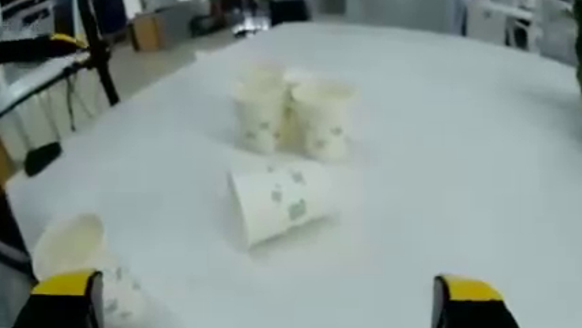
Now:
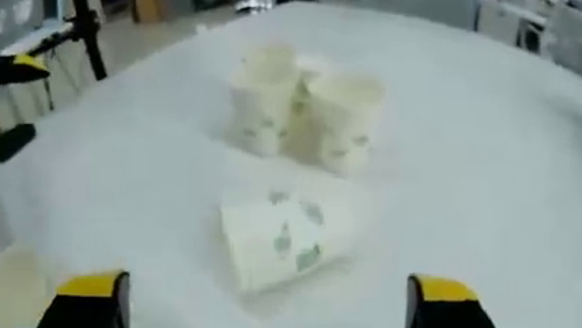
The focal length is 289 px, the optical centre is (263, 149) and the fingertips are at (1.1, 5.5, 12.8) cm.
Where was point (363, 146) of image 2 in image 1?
[339, 136]
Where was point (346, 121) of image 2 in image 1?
[322, 116]
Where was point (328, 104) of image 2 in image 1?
[308, 104]
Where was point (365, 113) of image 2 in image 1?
[336, 107]
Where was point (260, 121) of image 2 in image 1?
[258, 124]
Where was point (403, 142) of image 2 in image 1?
[377, 133]
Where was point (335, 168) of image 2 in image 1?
[319, 157]
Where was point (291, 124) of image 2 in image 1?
[283, 127]
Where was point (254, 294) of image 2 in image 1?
[258, 247]
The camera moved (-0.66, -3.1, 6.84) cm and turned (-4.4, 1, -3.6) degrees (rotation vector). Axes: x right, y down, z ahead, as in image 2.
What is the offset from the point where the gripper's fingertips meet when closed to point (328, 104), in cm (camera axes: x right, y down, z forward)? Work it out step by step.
Same point in image 1: (308, 104)
Lens distortion: small
Corrected for the turn = (308, 104) rotated by (4.4, -1, 3.6) degrees = (307, 84)
Disparity in x = 307 − 328 = -21 px
Pixels from centre = 307 − 263 = 44 px
Depth = (focal length × move right − pixels from centre × move ahead) / disparity = (289 × (-0.66) − 44 × 6.84) / (-21) = (-190.74 − 300.96) / (-21) = -491.7 / (-21) = 23.4 cm
Right of the camera ≈ 5.4 cm
Down from the camera ≈ -3.8 cm
Offset = (right, down, depth) − fingertips = (5.4, -3.8, 23.4) − (1.1, 5.5, 12.8) = (4.3, -9.3, 10.6) cm
Between the fingers? no
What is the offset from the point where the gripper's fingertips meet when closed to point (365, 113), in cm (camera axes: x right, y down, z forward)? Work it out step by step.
Same point in image 1: (336, 107)
Lens distortion: small
Corrected for the turn = (336, 107) rotated by (4.4, -1, 3.6) degrees = (335, 89)
Disparity in x = 335 − 365 = -30 px
Pixels from centre = 335 − 263 = 72 px
Depth = (focal length × move right − pixels from centre × move ahead) / disparity = (289 × (-0.66) − 72 × 6.84) / (-30) = (-190.74 − 492.48) / (-30) = -683.22 / (-30) = 22.8 cm
Right of the camera ≈ 8.5 cm
Down from the camera ≈ -3.0 cm
Offset = (right, down, depth) − fingertips = (8.5, -3.0, 22.8) − (1.1, 5.5, 12.8) = (7.4, -8.5, 10.0) cm
Between the fingers? no
